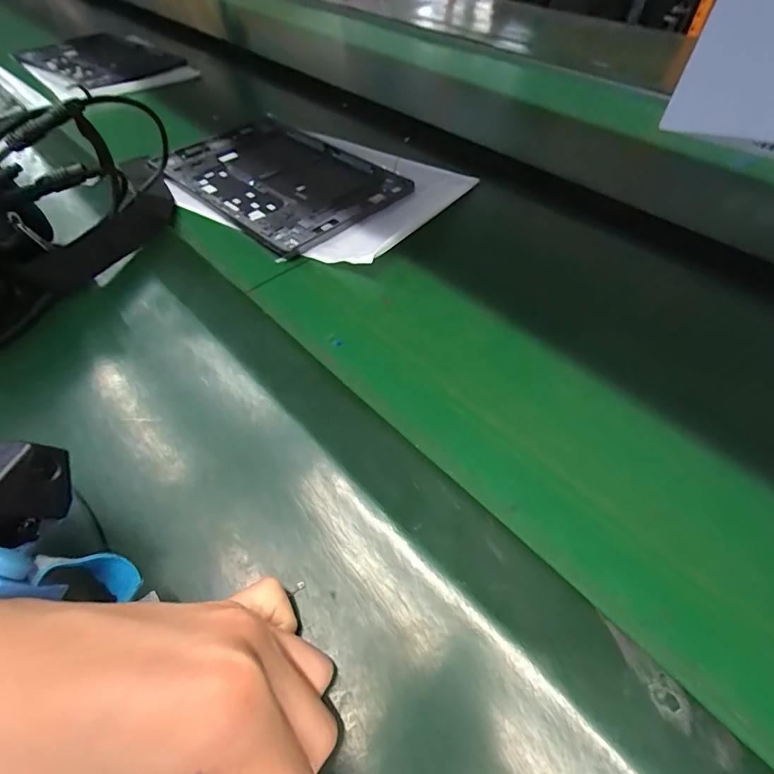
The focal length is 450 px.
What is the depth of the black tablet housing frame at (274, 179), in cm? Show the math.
Endpoints: (166, 170), (414, 189)
True size: about 26.1 cm
Apparent size = sqrt((414 - 166)^2 + (189 - 170)^2) = 249 px
Depth = focal length * true size / apparent size = 450 * 26.1 / 249 = 47.2 cm
